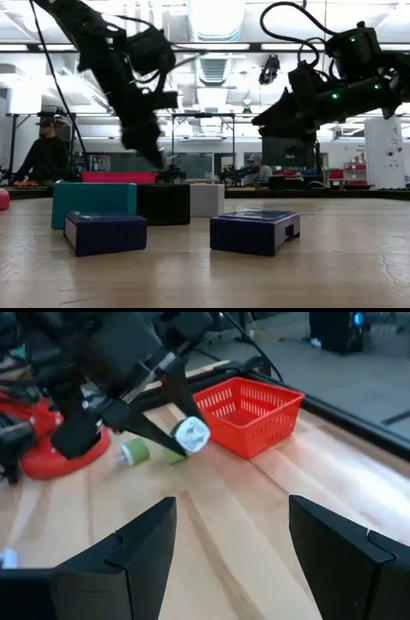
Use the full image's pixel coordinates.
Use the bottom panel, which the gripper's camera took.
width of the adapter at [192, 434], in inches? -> 1.2 inches
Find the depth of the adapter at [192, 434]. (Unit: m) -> 0.268 meters
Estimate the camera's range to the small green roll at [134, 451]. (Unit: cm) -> 40.2 centimeters
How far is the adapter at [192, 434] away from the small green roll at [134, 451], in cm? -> 16.3 centimeters
